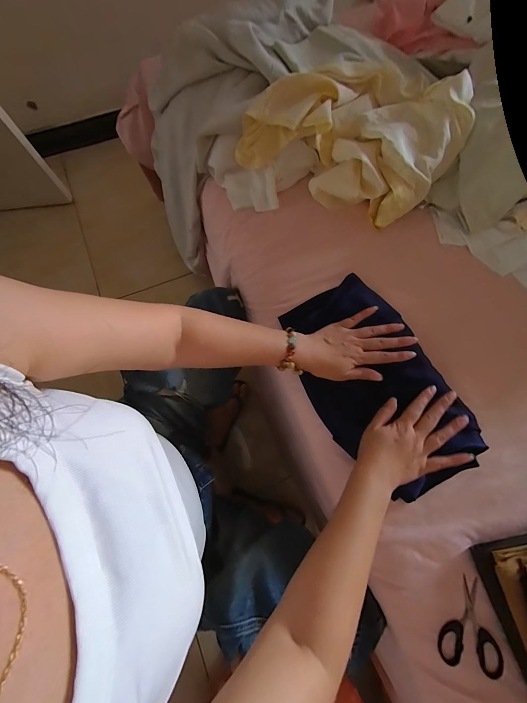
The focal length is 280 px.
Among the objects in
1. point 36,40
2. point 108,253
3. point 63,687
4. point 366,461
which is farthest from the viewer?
point 108,253

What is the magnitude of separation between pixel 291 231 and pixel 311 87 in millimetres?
198

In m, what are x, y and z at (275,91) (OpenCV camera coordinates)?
(0.017, -0.388, 0.417)

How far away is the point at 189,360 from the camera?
13.91 inches

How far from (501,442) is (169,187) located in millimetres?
756

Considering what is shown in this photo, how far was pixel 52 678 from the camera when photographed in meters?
0.13

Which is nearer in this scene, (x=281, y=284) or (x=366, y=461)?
(x=366, y=461)

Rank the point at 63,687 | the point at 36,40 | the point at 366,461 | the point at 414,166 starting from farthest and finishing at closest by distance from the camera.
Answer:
1. the point at 36,40
2. the point at 414,166
3. the point at 366,461
4. the point at 63,687

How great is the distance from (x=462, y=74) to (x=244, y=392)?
777mm

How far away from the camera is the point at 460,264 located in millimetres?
472

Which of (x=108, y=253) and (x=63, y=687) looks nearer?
(x=63, y=687)

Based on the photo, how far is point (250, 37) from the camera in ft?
1.35

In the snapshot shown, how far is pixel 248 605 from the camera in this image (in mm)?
401

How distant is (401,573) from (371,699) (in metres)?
0.51

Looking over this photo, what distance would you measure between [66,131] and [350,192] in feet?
2.62

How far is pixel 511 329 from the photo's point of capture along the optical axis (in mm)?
450

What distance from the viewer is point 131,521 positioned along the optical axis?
20.6 centimetres

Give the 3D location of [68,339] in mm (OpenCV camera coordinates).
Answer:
(-148, -9, 212)

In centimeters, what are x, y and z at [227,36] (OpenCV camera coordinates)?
(-5.3, -46.0, 40.8)

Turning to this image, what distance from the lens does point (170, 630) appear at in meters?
0.20

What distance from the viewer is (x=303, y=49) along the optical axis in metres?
0.45

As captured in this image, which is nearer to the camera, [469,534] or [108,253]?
[469,534]

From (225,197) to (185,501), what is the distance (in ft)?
1.66
